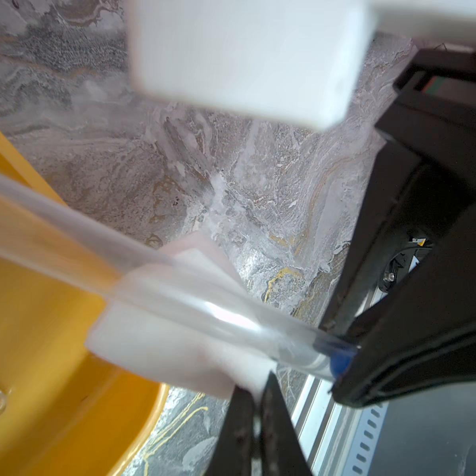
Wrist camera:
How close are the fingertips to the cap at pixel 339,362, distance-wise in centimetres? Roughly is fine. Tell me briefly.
I estimate 3 cm.

